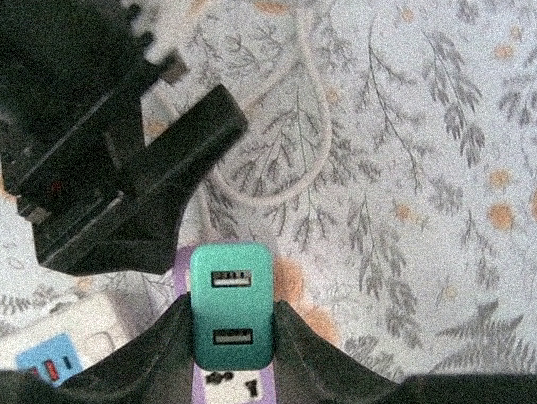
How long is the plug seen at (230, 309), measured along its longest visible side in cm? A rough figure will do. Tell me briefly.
4 cm, roughly.
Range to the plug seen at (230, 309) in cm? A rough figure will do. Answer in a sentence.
The camera is 13 cm from the plug seen at (230, 309).
